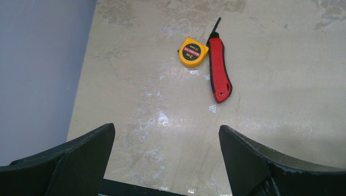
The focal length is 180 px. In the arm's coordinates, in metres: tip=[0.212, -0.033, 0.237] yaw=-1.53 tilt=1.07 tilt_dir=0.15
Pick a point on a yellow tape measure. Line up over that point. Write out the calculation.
Yellow tape measure: pixel (193, 51)
Going straight down, the gripper lands at: (192, 134)
Gap right in the image: about 0.007 m
Gap up in the image: about 0.174 m
Image right, in the arm's axes = (cos(yaw), sin(yaw)) = (cos(-1.53), sin(-1.53)) = (0.041, -0.999)
Image up, in the arm's axes = (-sin(yaw), cos(yaw)) = (0.999, 0.041)
Move = gap right * image right + gap up * image up = 0.007 * (0.041, -0.999) + 0.174 * (0.999, 0.041) = (0.174, 0.000) m
New position = tip + move = (0.212, -0.033) + (0.174, 0.000) = (0.386, -0.033) m
Distance to move = sqrt(0.174^2 + 0.000^2) = 0.174 m
Lined up to begin with (within 0.02 m)? 0.174 >= 0.02, so no
